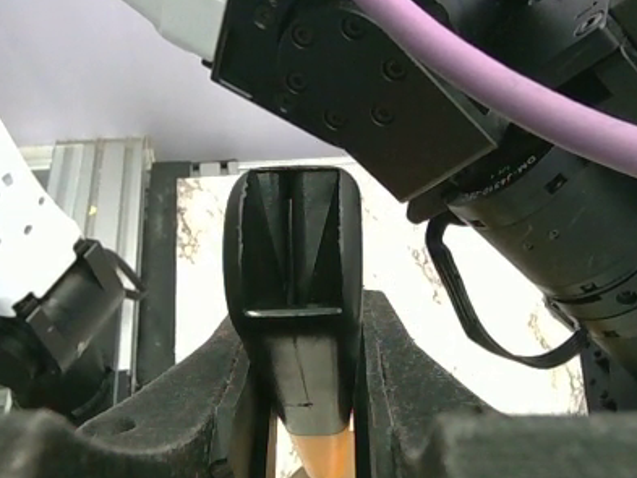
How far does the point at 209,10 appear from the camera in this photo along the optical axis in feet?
0.526

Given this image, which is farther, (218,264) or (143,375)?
(218,264)

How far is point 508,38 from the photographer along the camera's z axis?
175mm

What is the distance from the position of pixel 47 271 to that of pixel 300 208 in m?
0.311

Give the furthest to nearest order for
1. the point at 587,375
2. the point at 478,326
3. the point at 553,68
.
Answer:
the point at 587,375
the point at 478,326
the point at 553,68

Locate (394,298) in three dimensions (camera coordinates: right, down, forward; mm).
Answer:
(67, 52, 556)

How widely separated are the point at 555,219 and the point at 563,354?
79 mm

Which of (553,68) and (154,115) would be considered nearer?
(553,68)

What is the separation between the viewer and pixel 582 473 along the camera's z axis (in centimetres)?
3.2

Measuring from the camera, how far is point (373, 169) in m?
0.170

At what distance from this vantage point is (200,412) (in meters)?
0.081

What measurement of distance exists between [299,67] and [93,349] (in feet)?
1.142

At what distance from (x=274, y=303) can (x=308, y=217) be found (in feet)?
0.042

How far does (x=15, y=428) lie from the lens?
0.125ft

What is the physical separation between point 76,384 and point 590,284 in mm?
362

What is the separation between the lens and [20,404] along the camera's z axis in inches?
17.64

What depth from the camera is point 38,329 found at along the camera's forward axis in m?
0.358

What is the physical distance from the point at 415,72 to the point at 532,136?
4.2 cm

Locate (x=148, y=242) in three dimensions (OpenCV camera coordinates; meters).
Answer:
(-0.156, 0.003, 0.594)

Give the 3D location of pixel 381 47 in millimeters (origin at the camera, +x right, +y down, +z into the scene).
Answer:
(14, -43, 143)

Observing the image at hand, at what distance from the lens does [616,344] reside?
0.201m

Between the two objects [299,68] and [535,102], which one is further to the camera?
[299,68]

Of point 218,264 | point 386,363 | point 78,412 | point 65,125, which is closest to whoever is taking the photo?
point 386,363
